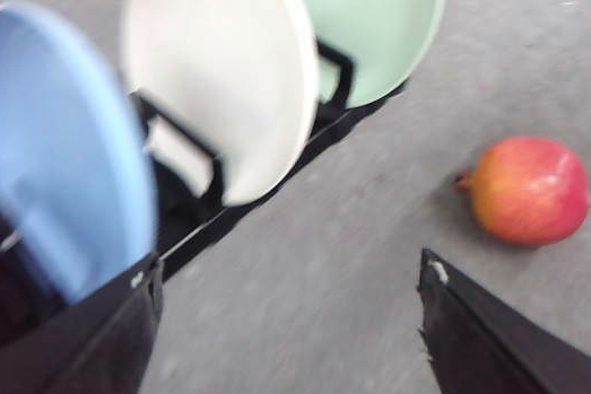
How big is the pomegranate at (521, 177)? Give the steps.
True span ≈ 7.8 cm
Edge pixels: (500, 141), (558, 239)
Apparent span = √((558 − 500)² + (239 − 141)²) = 114 px
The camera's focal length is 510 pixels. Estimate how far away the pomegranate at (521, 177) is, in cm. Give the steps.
Depth = focal length × true span ÷ apparent span = 510 × 7.8 ÷ 114 = 34.9 cm
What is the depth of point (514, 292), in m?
0.370
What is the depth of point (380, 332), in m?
0.353
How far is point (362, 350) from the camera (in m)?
0.345
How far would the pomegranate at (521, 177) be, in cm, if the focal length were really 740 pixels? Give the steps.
Depth = focal length × true span ÷ apparent span = 740 × 7.8 ÷ 114 = 50.6 cm
